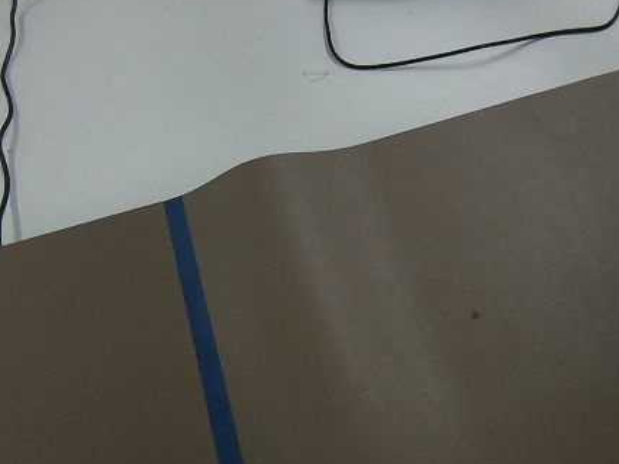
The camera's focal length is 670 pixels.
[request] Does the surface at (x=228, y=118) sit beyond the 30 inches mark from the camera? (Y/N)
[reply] N
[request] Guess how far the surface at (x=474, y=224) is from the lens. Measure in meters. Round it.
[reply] It's roughly 0.33 meters from the lens.
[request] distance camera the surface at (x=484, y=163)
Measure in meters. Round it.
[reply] I'd say 0.35 meters.
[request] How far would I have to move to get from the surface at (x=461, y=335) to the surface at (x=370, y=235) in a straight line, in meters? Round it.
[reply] Roughly 0.07 meters.
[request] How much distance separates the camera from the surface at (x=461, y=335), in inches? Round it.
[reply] Close to 12 inches.
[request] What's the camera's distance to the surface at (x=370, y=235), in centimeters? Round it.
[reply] It's 33 centimeters away.
